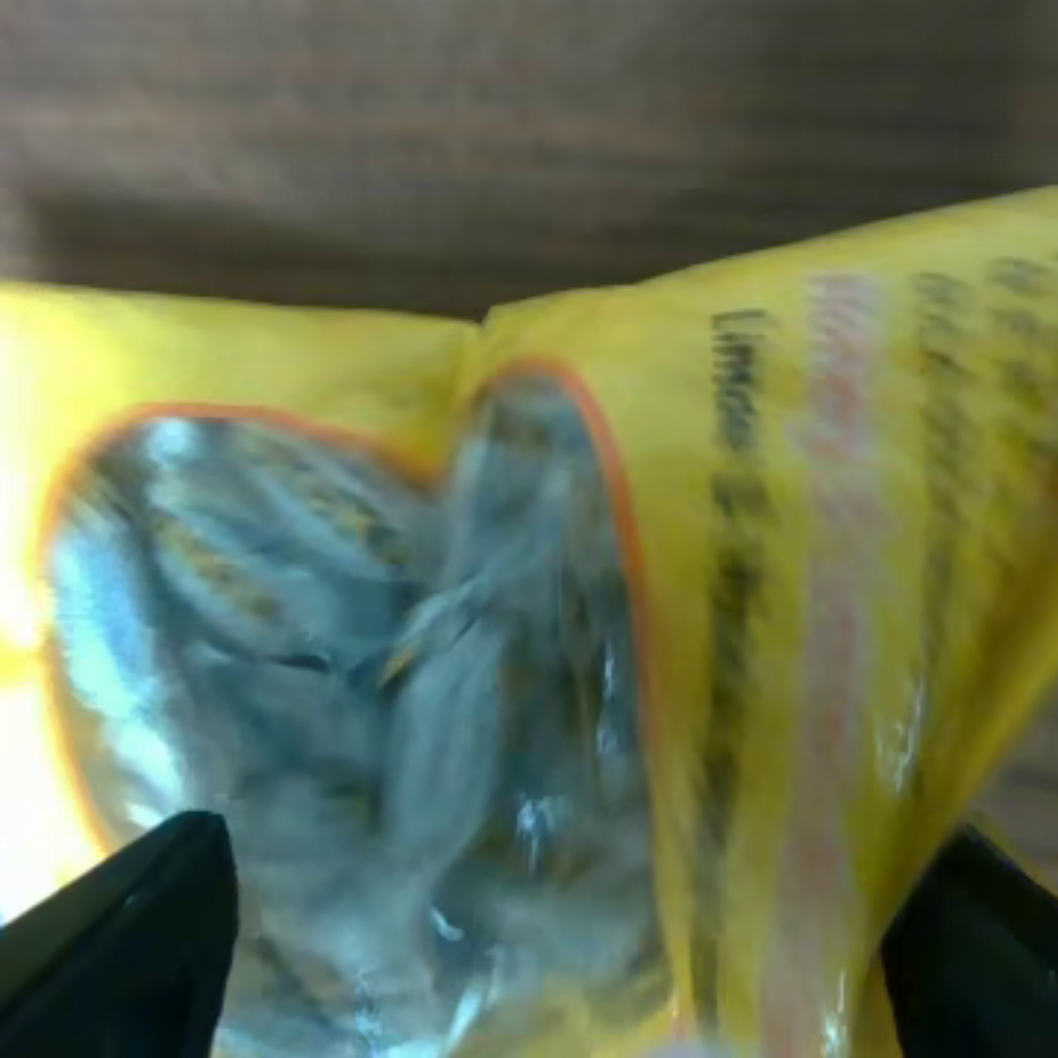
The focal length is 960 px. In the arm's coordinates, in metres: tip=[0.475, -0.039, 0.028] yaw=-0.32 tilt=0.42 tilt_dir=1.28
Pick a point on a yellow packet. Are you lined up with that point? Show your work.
Yellow packet: at (847, 504)
Where the gripper would land: (543, 854)
Gap right in the image ≈ 0.028 m
Gap up in the image ≈ 0.038 m
Image right, in the arm's axes = (cos(yaw), sin(yaw)) = (cos(-0.32), sin(-0.32)) = (0.949, -0.315)
Image up, in the arm's axes = (-sin(yaw), cos(yaw)) = (0.315, 0.949)
Move = gap right × image right + gap up × image up = 0.028 × (0.949, -0.315) + 0.038 × (0.315, 0.949) = (0.039, 0.027) m
New position = tip + move = (0.475, -0.039) + (0.039, 0.027) = (0.514, -0.012) m
Distance to move = √(0.039² + 0.027²) = 0.047 m
Lined up (within 0.02 m)? 0.047 ≥ 0.02, so no
